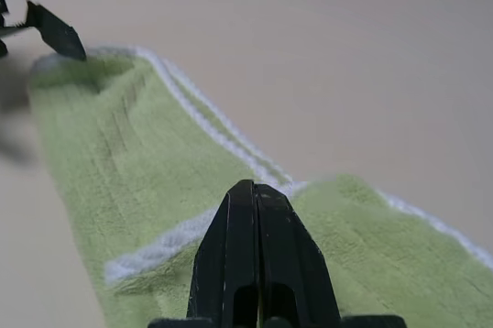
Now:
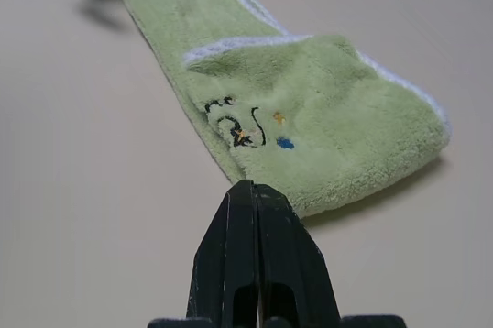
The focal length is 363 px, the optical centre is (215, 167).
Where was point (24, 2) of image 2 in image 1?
out of view
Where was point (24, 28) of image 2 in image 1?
out of view
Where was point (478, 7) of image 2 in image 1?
[478, 53]
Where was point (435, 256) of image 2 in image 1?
out of view
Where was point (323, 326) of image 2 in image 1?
on the gripper
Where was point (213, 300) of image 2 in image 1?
on the gripper
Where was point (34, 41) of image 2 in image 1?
out of view
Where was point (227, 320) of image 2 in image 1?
on the gripper
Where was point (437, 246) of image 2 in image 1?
out of view
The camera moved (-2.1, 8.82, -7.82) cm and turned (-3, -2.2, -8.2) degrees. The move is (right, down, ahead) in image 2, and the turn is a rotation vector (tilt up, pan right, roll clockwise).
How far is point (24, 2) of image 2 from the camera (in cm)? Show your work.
Match in image 1: out of view, so can't triangulate
Depth by eye ~ 32.2 cm
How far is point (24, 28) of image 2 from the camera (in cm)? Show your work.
Match in image 1: out of view, so can't triangulate
Depth by eye ~ 29.2 cm
